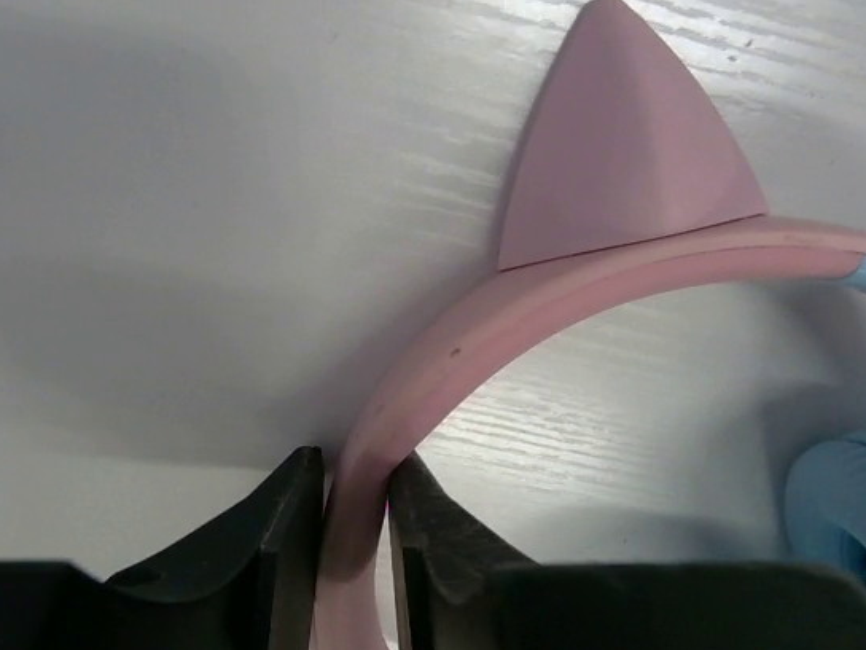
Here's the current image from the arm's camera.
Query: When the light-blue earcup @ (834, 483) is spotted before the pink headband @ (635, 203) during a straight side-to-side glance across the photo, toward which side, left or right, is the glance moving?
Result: left
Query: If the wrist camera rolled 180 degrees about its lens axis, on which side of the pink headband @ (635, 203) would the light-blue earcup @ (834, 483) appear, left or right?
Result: left
